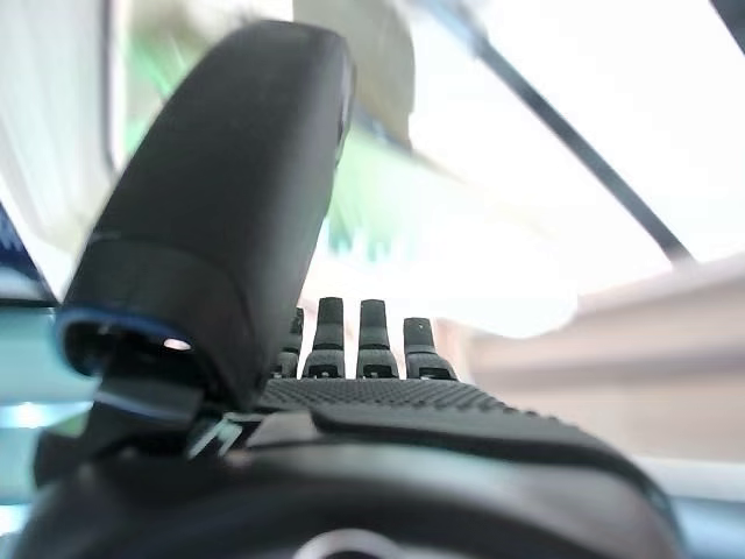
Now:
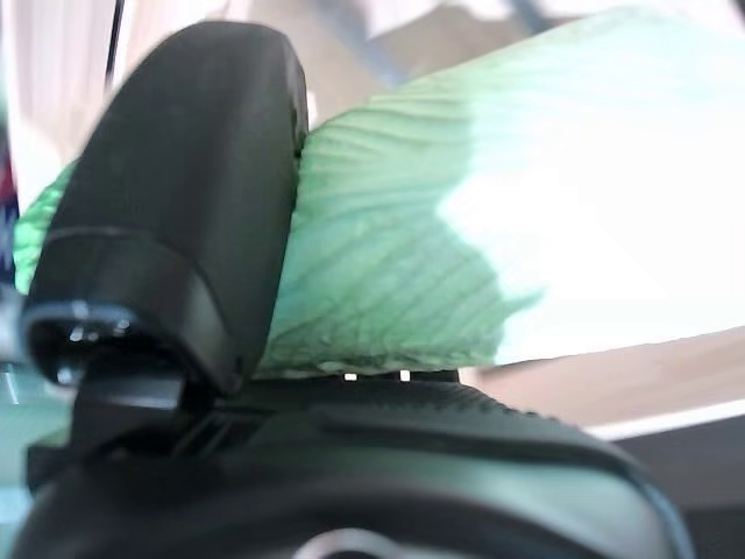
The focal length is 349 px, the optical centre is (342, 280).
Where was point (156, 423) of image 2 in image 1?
on the gripper
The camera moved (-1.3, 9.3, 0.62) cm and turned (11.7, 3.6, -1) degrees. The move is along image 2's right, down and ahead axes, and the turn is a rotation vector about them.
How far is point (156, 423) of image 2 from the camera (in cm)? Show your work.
In image 1: it moves with the camera, so can't triangulate
Depth by eye: about 5.3 cm
